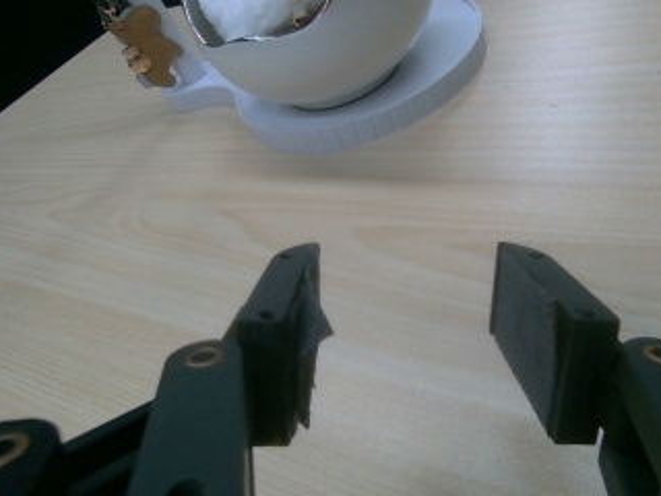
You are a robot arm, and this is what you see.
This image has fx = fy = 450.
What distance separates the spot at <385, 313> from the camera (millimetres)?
170 millimeters
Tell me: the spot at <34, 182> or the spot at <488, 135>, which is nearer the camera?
the spot at <488, 135>
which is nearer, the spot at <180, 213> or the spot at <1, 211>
the spot at <180, 213>
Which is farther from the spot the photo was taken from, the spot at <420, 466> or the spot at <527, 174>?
the spot at <527, 174>
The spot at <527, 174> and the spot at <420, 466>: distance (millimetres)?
126 millimeters
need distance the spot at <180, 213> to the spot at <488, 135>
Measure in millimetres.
176 millimeters
